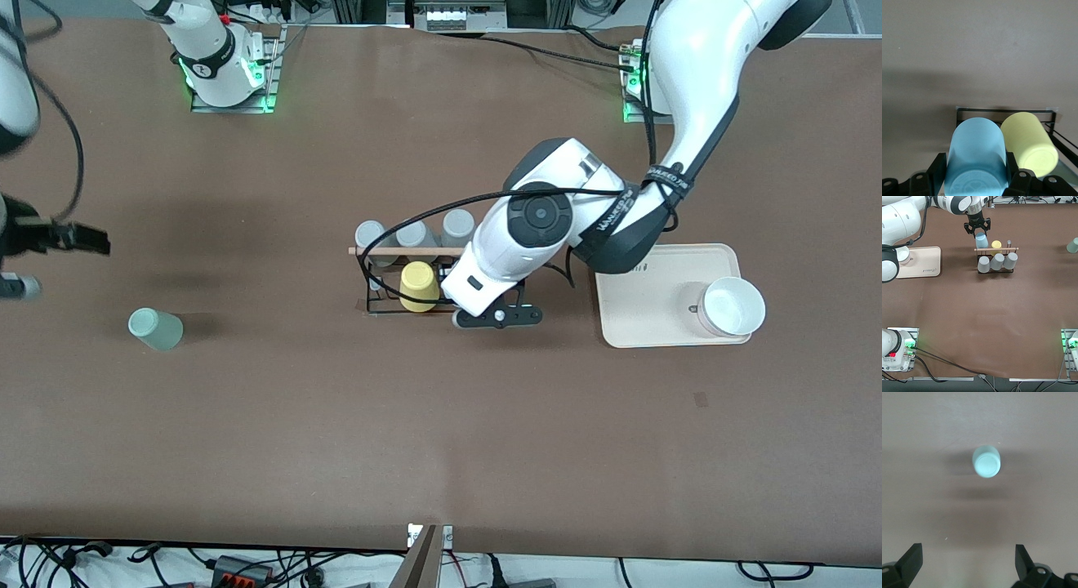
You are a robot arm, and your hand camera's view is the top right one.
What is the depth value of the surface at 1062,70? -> 0.357 m
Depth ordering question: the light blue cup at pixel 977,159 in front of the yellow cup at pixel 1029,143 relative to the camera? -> Yes
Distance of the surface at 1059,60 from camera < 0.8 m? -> Yes
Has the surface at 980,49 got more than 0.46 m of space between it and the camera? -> No
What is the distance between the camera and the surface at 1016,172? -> 0.114 m
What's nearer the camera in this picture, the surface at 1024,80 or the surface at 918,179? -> The surface at 918,179
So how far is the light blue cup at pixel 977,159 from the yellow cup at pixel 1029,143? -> 0.110 m
